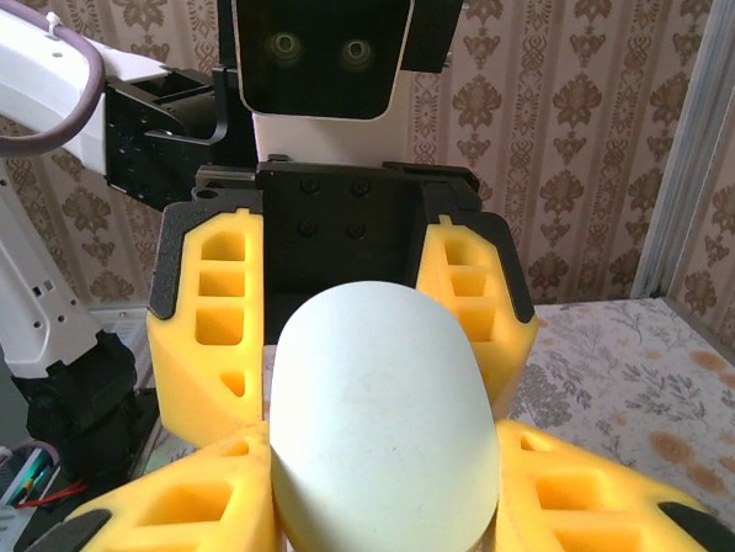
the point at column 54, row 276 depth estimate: 16 inches
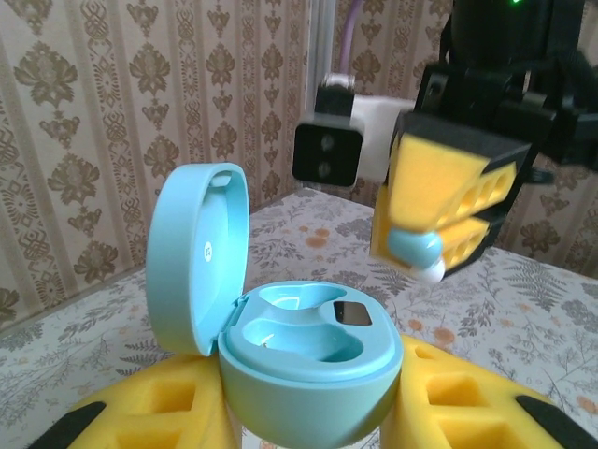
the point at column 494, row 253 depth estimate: 27 inches
